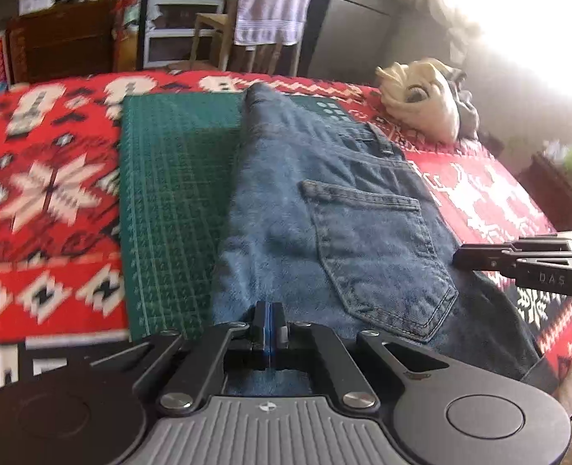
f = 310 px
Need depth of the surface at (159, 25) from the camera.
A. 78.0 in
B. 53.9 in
B
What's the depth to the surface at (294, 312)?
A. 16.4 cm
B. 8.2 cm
A
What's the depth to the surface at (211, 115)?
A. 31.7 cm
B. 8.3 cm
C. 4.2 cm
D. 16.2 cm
A
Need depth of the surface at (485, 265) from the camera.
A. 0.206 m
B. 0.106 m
A
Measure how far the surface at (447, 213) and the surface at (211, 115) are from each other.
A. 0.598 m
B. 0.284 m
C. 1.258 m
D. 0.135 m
B
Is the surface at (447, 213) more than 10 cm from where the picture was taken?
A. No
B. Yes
B
